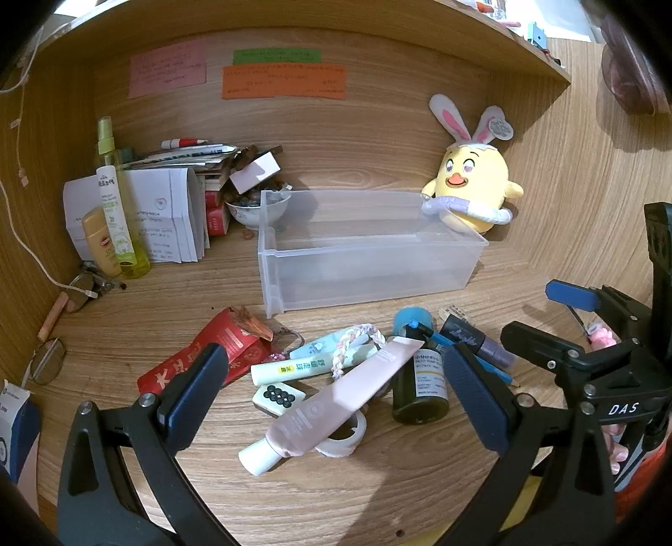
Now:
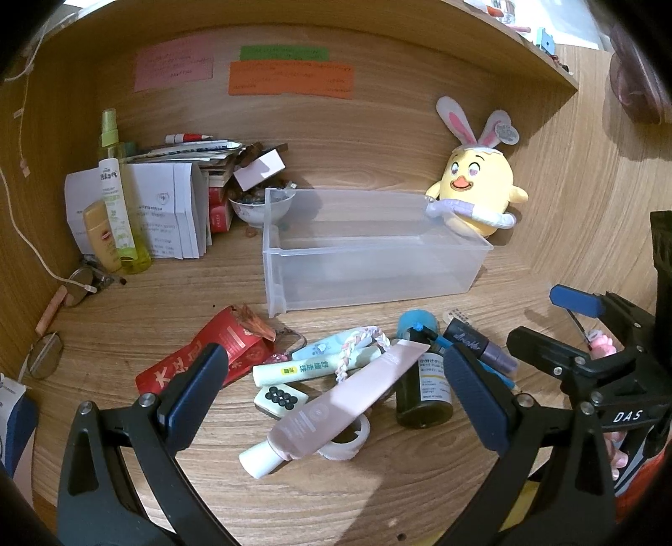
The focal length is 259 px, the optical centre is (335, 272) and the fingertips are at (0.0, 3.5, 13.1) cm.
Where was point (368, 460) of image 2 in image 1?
[366, 457]
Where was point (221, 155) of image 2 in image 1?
[216, 159]
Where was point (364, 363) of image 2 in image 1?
[360, 361]
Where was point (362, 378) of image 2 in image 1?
[357, 375]
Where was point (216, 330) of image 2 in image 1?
[214, 331]
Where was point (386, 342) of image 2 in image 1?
[381, 339]
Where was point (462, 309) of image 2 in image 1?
[458, 305]
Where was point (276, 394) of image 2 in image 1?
[274, 392]
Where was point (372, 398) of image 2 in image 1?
[368, 395]
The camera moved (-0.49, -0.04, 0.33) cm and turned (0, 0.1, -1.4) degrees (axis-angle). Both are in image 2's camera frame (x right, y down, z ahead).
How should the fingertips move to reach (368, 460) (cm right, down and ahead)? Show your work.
Match in image 1: (366, 457)
Lens distortion: too large to triangulate
Depth by eye ≈ 14.5 cm
Right of the camera ≈ 2.3 cm
Down from the camera ≈ 13.3 cm
Offset = (right, down, depth) - fingertips = (2.3, 13.3, 14.5) - (0.0, 3.5, 13.1) = (2.3, 9.8, 1.4) cm
Between the fingers? no
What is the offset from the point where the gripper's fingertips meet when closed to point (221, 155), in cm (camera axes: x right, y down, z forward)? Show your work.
Match in image 1: (216, 159)
Lens distortion: too large to triangulate
Depth by eye ≈ 27.1 cm
Right of the camera ≈ -14.0 cm
Down from the camera ≈ -14.3 cm
Offset = (right, down, depth) - fingertips = (-14.0, -14.3, 27.1) - (0.0, 3.5, 13.1) = (-14.0, -17.8, 14.0) cm
Between the fingers? no
